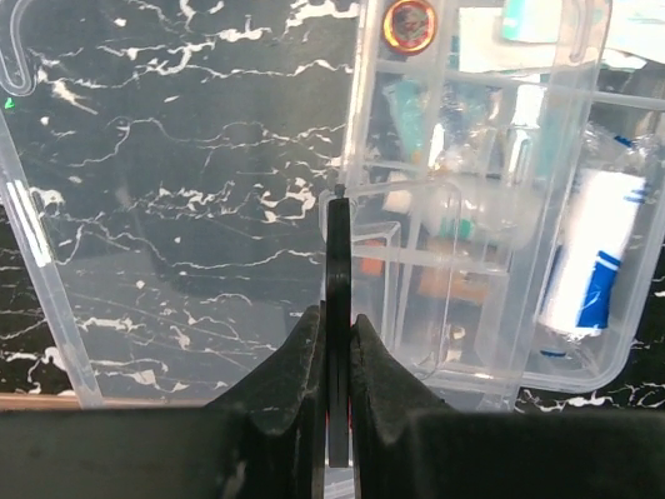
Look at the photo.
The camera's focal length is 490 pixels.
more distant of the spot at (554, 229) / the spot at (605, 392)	The spot at (605, 392).
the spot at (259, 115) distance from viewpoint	352mm.
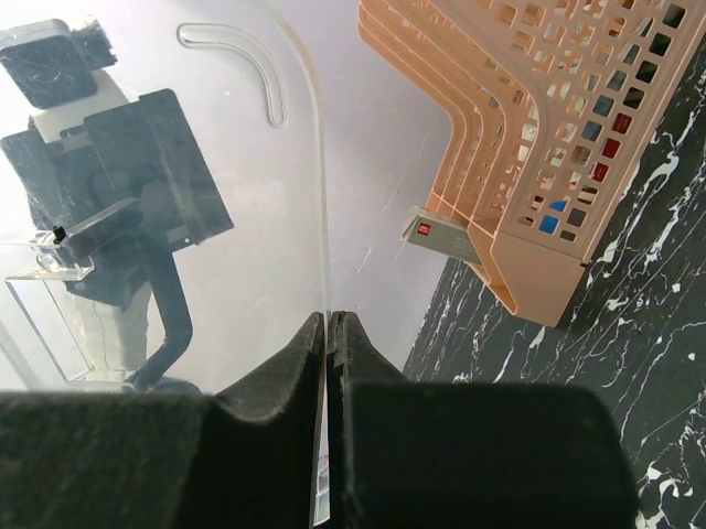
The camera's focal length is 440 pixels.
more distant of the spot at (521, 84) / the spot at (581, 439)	The spot at (521, 84).
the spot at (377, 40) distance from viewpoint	594mm.
